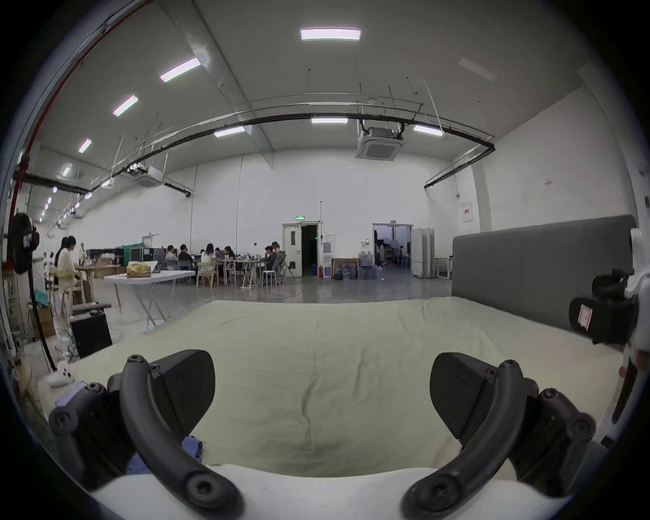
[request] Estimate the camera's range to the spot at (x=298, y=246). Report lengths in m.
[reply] 7.44
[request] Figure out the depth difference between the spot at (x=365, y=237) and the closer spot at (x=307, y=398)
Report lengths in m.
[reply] 7.02
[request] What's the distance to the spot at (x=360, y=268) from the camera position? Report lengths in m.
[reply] 6.78
